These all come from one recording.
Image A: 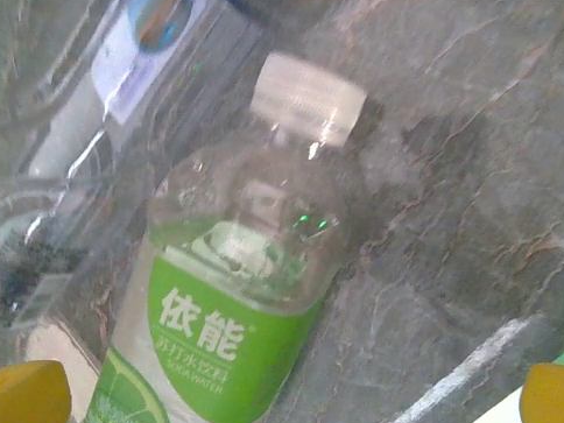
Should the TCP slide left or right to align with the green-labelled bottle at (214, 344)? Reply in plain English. Left.
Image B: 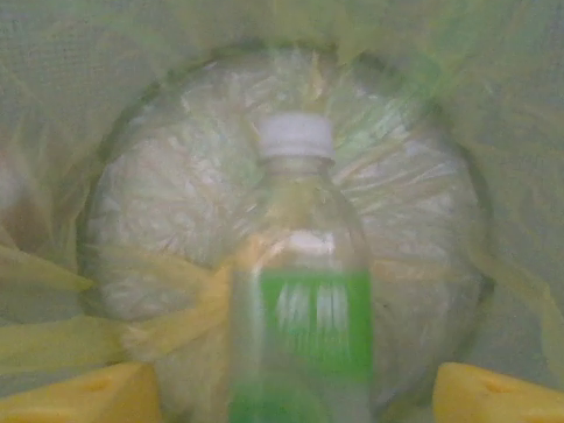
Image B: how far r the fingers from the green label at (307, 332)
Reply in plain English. Something like 4.0 cm.
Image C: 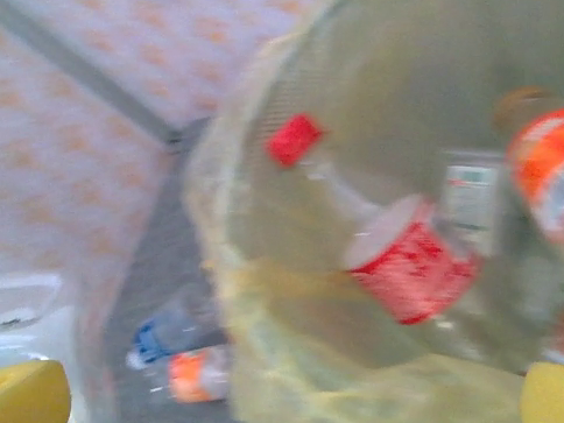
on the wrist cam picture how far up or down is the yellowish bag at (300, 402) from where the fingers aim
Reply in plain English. Around 5.0 cm down, I think.
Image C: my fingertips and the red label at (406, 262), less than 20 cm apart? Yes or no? yes
